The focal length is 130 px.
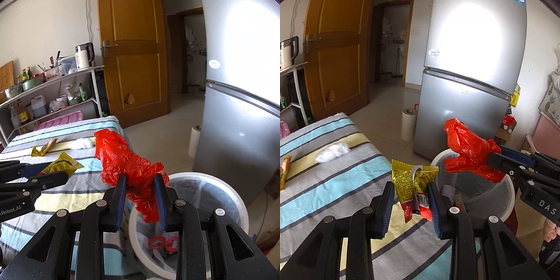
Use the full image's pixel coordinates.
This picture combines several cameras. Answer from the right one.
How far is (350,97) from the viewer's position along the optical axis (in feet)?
4.170

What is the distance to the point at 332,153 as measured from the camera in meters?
0.214

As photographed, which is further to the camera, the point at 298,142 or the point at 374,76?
the point at 374,76

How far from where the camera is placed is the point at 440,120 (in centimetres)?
74.5

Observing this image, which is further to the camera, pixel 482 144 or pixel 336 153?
pixel 336 153

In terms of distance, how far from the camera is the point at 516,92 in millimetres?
802

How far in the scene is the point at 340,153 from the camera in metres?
0.226

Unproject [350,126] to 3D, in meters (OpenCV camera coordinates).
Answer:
(-0.189, -0.040, 0.327)

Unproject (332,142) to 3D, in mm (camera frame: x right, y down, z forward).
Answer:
(-206, 3, 265)

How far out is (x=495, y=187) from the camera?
1.084 ft

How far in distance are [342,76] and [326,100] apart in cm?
29.2

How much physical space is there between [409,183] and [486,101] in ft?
2.054

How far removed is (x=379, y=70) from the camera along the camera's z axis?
102.43 inches

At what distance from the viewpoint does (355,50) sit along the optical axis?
40.96 inches

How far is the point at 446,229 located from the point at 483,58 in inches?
26.19

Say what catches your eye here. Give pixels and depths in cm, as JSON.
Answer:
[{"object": "yellow snack wrapper", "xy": [413, 183], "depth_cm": 10.7}, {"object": "silver fridge", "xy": [467, 90], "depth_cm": 59.4}]

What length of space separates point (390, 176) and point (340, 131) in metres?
0.199

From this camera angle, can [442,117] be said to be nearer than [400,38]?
Yes
